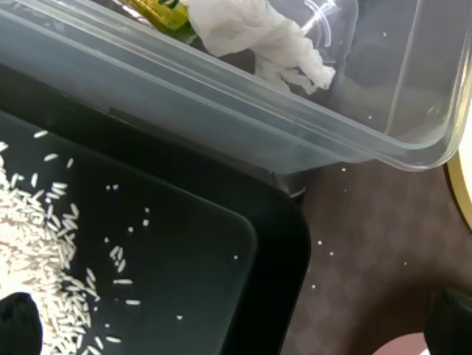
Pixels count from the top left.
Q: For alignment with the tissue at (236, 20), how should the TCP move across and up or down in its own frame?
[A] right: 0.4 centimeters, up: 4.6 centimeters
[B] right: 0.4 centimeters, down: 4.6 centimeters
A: A
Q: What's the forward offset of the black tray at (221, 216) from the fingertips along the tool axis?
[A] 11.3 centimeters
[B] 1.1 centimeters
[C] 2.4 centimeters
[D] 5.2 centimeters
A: A
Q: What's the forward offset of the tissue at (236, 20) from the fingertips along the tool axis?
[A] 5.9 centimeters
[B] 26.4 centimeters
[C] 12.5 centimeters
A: C
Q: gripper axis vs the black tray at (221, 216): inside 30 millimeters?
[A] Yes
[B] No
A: B
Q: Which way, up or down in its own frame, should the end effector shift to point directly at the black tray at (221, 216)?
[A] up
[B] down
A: B
